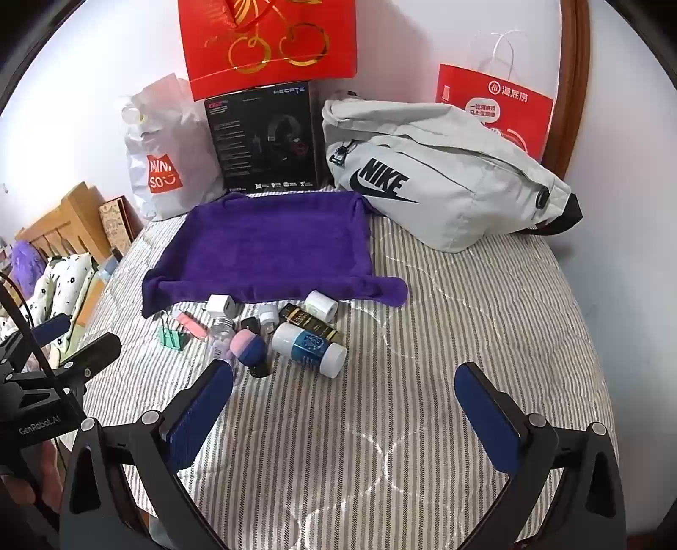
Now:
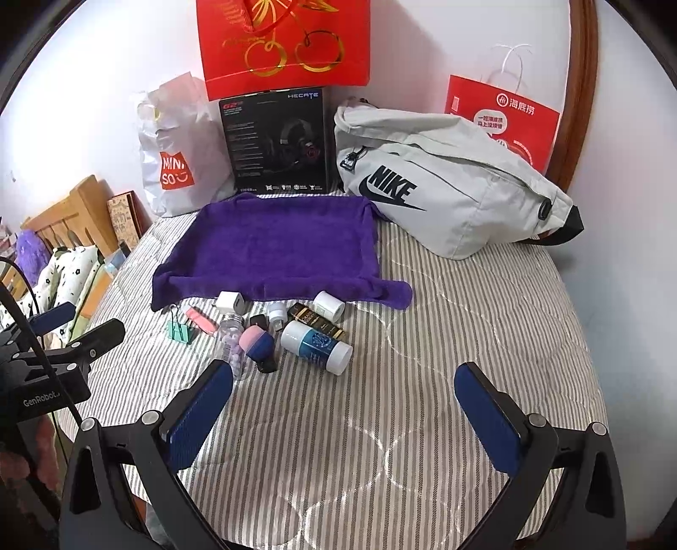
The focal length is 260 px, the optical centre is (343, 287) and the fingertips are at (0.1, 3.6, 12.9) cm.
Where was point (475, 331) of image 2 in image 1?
[475, 326]
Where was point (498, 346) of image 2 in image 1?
[498, 341]
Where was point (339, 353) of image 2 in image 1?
[333, 355]
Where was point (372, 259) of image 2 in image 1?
[364, 256]
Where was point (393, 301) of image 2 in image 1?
[387, 298]
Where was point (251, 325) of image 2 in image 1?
[242, 329]
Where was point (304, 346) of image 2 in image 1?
[296, 349]
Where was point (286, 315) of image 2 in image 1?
[277, 317]
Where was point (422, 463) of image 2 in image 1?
[423, 466]
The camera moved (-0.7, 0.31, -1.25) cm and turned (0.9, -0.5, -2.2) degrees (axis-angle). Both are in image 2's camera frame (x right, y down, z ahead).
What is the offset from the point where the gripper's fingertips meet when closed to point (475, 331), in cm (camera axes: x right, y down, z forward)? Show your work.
Same point in image 1: (475, 326)
Lens distortion: too large to triangulate
Depth by eye ≈ 31.3 cm
Right of the camera ≈ 17.7 cm
Down from the camera ≈ 5.8 cm
From the fingertips = (right, down, depth) − fingertips = (17.7, 5.8, 31.3) − (0.1, 3.6, 12.9) = (17.6, 2.2, 18.4) cm
Would closing now pinch that exact spot? no
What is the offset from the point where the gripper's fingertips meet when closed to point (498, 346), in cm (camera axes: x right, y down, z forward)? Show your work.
Same point in image 1: (498, 341)
Lens distortion: too large to triangulate
Depth by eye ≈ 29.7 cm
Right of the camera ≈ 20.6 cm
Down from the camera ≈ 7.8 cm
From the fingertips = (right, down, depth) − fingertips = (20.6, 7.8, 29.7) − (0.1, 3.6, 12.9) = (20.5, 4.2, 16.8) cm
Would closing now pinch that exact spot? no
